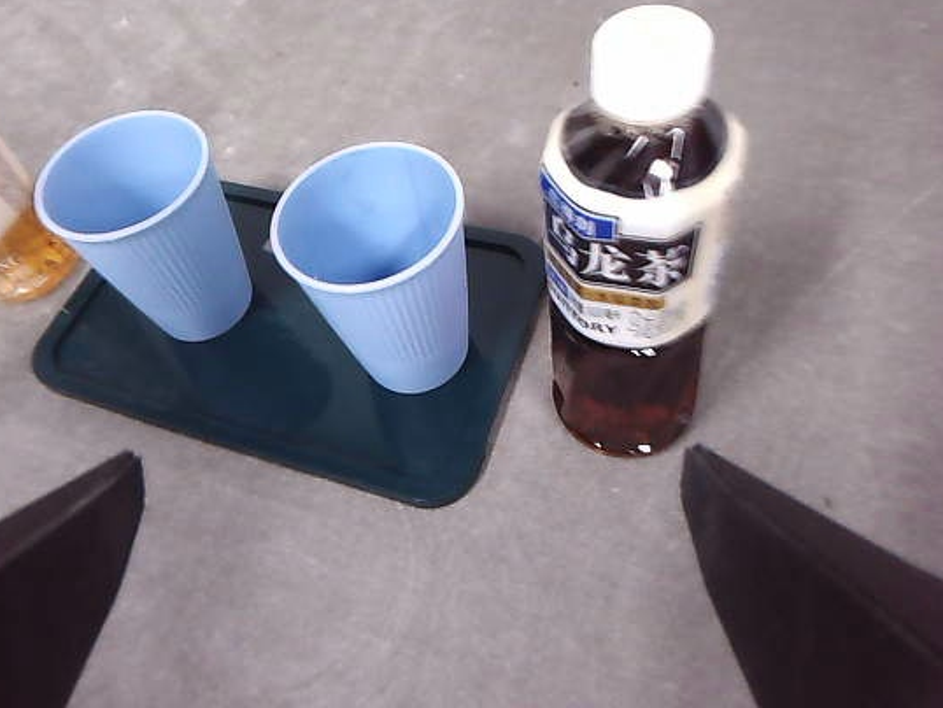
| distant one of the tray at pixel <276, 391>, the bottle at pixel <640, 163> | the tray |
| distance the tray at pixel <276, 391> to the bottle at pixel <640, 163> | 24.5 centimeters |
| width across the ribbed blue plastic cup at pixel <130, 191> | 7.4 centimeters |
| required jaw opening for the bottle at pixel <640, 163> | 5.6 centimeters |
